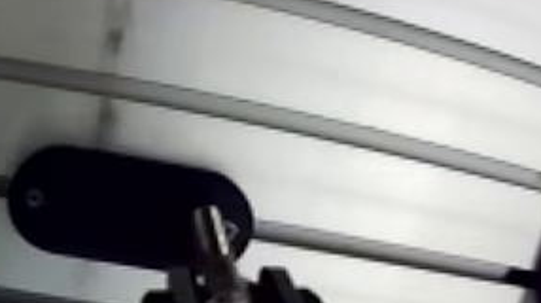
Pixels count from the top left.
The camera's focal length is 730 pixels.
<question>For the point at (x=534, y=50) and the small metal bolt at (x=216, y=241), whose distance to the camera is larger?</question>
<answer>point at (x=534, y=50)</answer>
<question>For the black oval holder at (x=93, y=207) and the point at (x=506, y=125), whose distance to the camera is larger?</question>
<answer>point at (x=506, y=125)</answer>
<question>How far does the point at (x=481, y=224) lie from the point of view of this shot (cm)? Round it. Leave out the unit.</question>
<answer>35</answer>
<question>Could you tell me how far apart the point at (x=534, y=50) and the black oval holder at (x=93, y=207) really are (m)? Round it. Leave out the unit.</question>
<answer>0.22</answer>
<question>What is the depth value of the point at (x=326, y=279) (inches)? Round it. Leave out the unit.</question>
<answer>13</answer>
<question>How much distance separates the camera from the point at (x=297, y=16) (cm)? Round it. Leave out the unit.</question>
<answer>31</answer>
